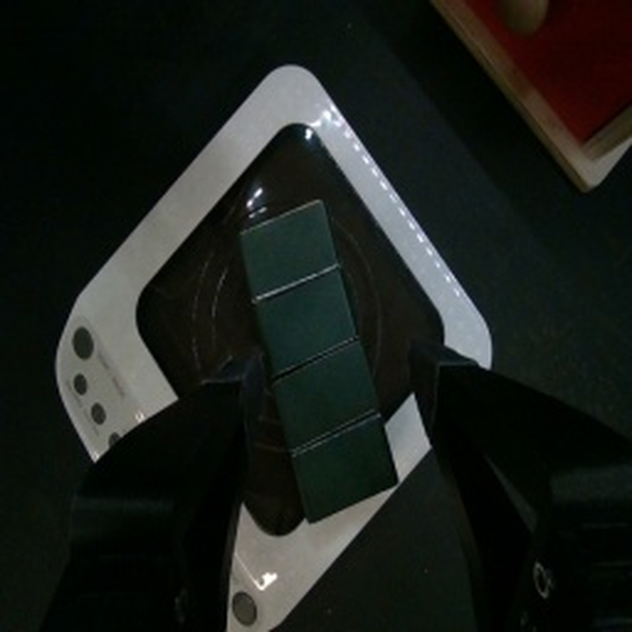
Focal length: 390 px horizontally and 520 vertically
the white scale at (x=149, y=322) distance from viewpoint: 19.3 centimeters
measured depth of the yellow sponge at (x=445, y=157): yellow sponge not visible
